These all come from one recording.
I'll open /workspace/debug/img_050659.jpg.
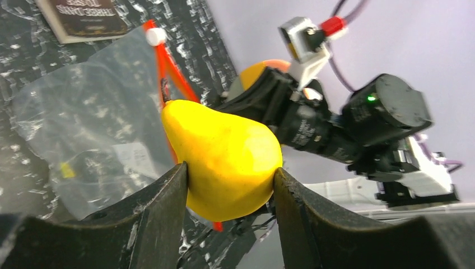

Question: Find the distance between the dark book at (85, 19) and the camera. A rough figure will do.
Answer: 438 millimetres

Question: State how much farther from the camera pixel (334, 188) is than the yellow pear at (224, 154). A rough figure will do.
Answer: 432 millimetres

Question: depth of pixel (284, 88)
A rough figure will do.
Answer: 245 millimetres

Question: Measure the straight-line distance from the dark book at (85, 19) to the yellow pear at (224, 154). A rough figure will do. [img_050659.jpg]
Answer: 465 millimetres

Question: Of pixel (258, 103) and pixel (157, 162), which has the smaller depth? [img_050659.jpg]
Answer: Pixel (258, 103)

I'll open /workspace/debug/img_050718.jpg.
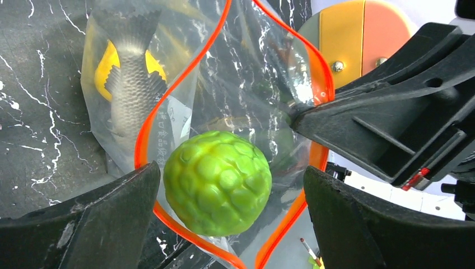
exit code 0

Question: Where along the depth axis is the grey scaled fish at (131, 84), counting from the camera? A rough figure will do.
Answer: 231 millimetres

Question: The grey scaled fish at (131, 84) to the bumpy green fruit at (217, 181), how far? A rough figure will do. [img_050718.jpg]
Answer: 161 millimetres

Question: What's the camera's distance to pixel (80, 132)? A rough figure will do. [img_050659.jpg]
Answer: 394 millimetres

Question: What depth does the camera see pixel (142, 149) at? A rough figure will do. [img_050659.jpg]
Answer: 476 millimetres

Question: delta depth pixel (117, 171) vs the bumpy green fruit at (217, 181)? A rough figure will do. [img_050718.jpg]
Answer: 195 millimetres

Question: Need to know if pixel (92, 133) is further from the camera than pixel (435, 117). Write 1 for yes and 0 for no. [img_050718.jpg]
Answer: 1

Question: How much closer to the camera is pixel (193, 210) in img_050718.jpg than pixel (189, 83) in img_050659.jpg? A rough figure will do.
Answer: 517 millimetres

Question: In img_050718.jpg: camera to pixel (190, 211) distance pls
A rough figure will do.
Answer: 126 millimetres

